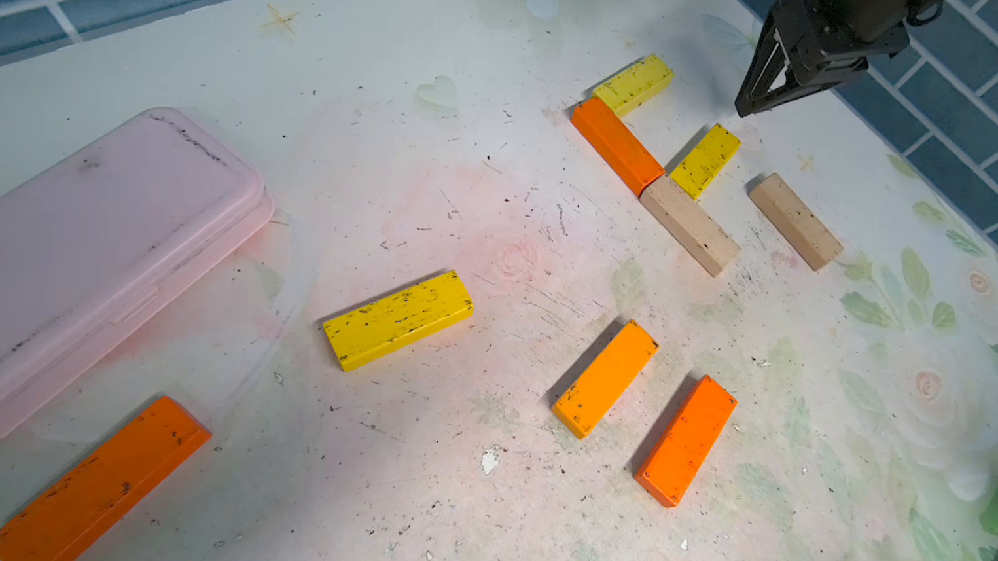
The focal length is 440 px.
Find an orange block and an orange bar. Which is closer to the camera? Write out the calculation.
Orange block: pixel (51, 532), depth ≈ 20.8 cm
Orange bar: pixel (596, 120), depth ≈ 36.6 cm
Compare the depths: 20.8 < 36.6
Closer: orange block
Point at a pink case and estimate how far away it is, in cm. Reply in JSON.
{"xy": [55, 270], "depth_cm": 22.9}
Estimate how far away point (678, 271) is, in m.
0.354
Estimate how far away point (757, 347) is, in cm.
34.7
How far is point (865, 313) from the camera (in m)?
0.388
